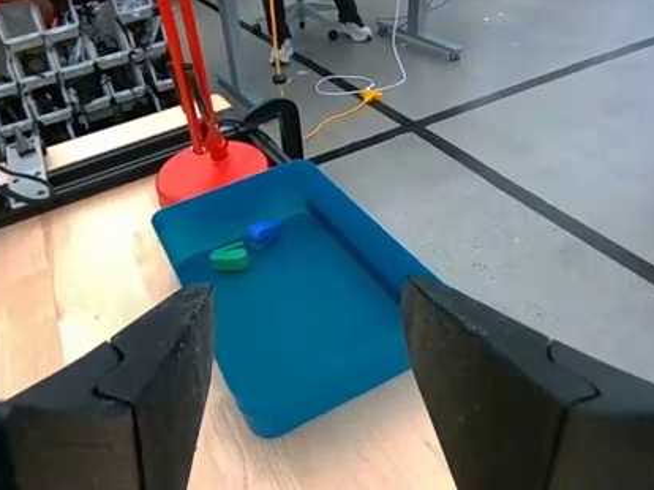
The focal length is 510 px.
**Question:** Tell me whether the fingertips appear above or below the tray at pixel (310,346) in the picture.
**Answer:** Above

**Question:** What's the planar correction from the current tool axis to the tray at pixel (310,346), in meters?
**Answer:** Right by 0.036 meters; down by 0.219 meters

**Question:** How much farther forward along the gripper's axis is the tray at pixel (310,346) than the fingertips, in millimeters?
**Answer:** Around 285 millimeters

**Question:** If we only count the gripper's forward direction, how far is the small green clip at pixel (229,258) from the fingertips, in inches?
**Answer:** Around 15.2 inches

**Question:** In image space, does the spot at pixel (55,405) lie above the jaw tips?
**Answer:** No

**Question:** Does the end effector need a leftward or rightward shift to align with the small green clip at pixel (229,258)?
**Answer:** Left

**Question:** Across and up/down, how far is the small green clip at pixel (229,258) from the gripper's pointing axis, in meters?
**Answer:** Left by 0.040 meters; down by 0.182 meters

